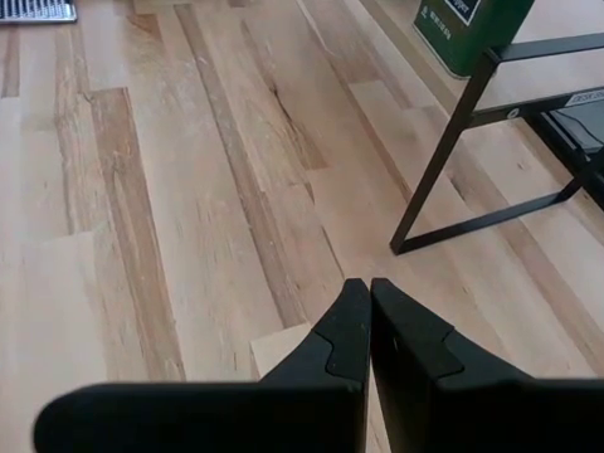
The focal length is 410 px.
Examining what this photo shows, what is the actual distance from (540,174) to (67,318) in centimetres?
43.3

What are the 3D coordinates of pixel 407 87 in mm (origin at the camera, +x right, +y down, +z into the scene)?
(120, -158, 458)

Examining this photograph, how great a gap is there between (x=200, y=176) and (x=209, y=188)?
0.01 m

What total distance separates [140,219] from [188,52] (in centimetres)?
22.0

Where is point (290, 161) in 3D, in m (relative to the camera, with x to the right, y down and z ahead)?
(-0.010, -0.059, 0.377)

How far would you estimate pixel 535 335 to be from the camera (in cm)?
30.3

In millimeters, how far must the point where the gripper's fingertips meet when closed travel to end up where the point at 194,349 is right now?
200

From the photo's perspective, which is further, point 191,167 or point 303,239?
point 191,167

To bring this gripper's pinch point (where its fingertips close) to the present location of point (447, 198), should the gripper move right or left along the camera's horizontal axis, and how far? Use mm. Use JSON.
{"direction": "right", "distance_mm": 116}

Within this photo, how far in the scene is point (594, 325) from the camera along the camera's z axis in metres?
0.31

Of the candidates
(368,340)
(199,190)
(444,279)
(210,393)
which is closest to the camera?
(210,393)

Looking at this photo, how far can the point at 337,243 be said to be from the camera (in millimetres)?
332

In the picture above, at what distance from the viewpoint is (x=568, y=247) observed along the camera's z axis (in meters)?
0.35

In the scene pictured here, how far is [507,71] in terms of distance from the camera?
0.23m

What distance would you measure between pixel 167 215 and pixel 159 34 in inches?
9.70

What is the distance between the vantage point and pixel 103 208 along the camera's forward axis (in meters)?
0.33

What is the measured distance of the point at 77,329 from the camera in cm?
27.6

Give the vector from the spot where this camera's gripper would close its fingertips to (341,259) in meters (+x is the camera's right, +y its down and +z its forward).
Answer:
(0.013, 0.008, 0.216)

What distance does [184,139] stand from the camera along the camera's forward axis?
379mm

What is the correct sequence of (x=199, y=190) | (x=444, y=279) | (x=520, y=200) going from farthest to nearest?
(x=520, y=200), (x=199, y=190), (x=444, y=279)

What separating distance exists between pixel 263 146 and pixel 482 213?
0.21 metres

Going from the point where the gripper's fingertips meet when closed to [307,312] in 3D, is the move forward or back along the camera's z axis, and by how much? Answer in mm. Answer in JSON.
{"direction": "forward", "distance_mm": 189}

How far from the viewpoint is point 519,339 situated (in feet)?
0.98

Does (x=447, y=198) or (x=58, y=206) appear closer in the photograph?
(x=58, y=206)

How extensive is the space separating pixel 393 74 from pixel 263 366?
35.7 cm

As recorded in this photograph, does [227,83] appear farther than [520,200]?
Yes

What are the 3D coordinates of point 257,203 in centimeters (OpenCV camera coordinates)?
(-3.7, -1.9, 34.7)
